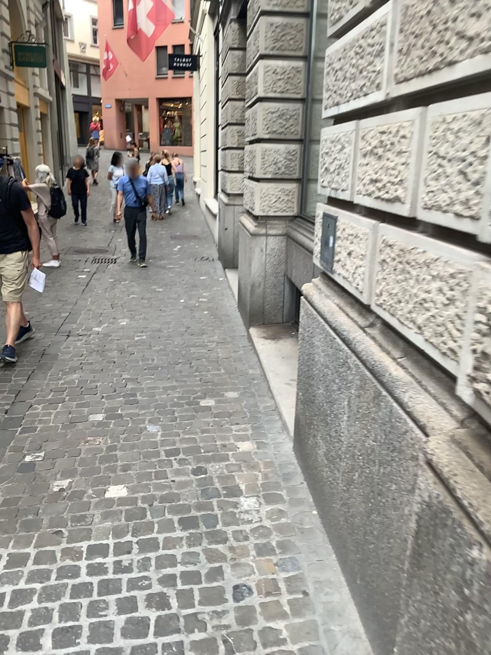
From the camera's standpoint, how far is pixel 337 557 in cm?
204

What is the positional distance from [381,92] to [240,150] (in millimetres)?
3422

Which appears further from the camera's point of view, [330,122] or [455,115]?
[330,122]

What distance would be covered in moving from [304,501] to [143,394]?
151 centimetres

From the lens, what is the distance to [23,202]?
4.38m

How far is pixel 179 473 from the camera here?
104 inches

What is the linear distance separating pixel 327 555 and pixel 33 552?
1.12 metres

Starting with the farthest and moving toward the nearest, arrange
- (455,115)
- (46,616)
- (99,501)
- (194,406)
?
(194,406), (99,501), (46,616), (455,115)

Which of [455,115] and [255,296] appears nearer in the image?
[455,115]

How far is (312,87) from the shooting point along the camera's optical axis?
4.39 metres

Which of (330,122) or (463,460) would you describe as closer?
(463,460)

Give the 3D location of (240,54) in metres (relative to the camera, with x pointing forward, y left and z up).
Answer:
(4.79, 0.04, 2.34)

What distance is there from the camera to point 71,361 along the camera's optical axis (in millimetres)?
4129

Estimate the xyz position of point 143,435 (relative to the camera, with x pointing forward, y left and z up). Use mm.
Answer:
(3031, 563, -638)

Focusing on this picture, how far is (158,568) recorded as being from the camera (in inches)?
79.3

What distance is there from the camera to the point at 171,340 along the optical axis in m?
4.61

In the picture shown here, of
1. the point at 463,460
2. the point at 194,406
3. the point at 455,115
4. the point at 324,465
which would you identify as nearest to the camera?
the point at 463,460

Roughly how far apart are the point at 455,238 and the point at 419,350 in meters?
0.39

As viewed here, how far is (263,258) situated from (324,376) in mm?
2707

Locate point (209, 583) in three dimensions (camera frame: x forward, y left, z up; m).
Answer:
(1.94, 0.12, -0.94)

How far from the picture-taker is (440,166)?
1.27 m

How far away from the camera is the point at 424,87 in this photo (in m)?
1.35

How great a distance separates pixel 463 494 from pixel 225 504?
1.55 meters
